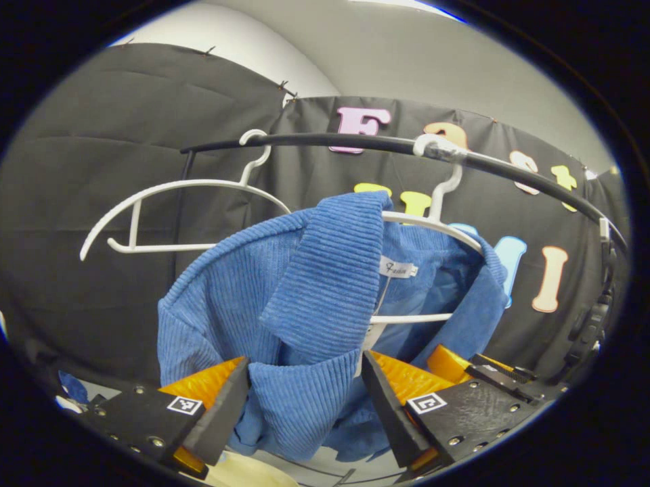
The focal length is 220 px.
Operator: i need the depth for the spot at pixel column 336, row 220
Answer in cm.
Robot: The depth is 12.2 centimetres.
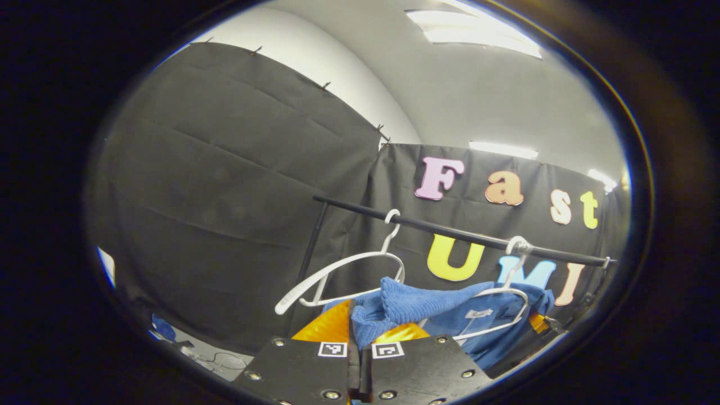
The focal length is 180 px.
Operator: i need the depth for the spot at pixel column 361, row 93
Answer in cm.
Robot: The depth is 163.8 centimetres.
